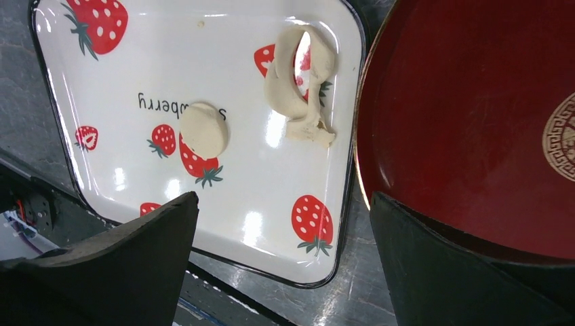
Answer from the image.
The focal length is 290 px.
- How far away does the spot at (x=397, y=120) sit from the point where this was shot? In centimeters, please.
- 21.7 centimetres
- How far off is the spot at (x=383, y=185) from whoever took this picture? In centimeters, please.
- 23.5 centimetres
- how far the spot at (x=456, y=139) from the spot at (x=397, y=120)
In centimeters, please.
- 4.3 centimetres
- camera distance: the spot at (x=498, y=134) less than the spot at (x=274, y=222)?
- yes
